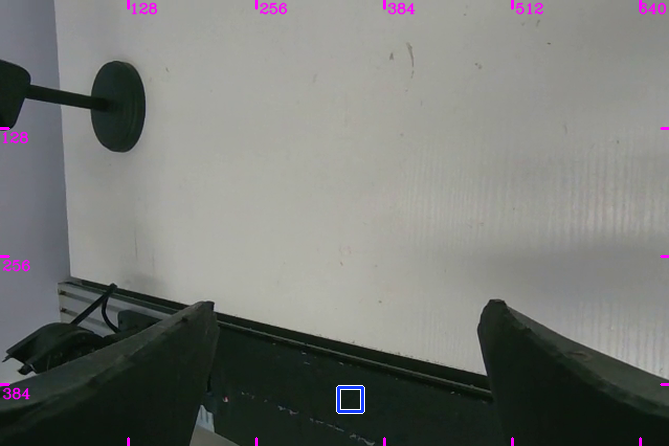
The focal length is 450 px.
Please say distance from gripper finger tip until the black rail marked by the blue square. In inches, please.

10.7

